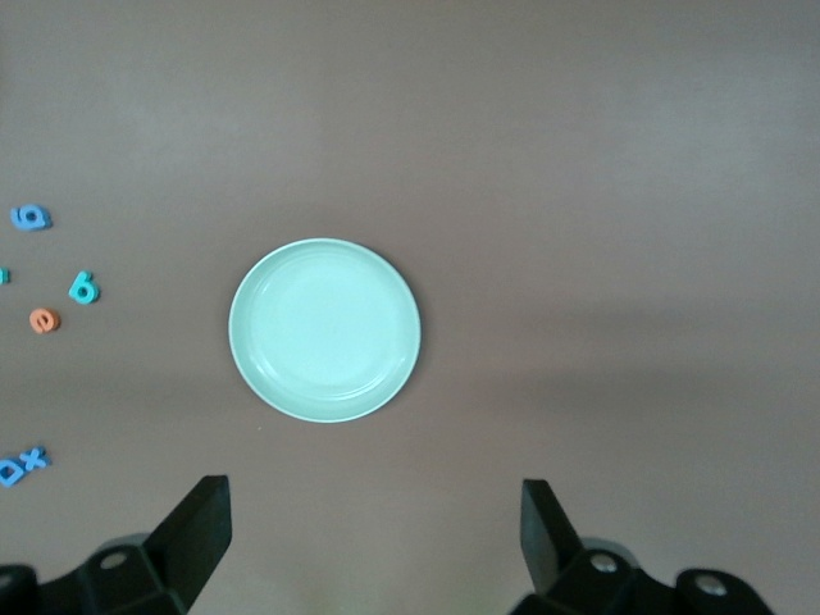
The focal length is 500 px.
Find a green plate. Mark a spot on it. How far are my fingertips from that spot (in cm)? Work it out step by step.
Where the fingertips would meet: pixel (380, 490), depth ≈ 16.4 cm
Green plate: pixel (324, 328), depth ≈ 53.6 cm
Forward = object depth − fingertip depth = 53.6 − 16.4 = 37.2 cm
Right of the fingertips ≈ -8.5 cm
Down from the fingertips ≈ -3.9 cm
Distance = √(forward² + right² + down²) = √(37.2² + (-8.5)² + (-3.9)²) = 38.4 cm
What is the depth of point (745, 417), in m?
0.565
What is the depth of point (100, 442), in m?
0.572
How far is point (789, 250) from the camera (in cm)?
52.4
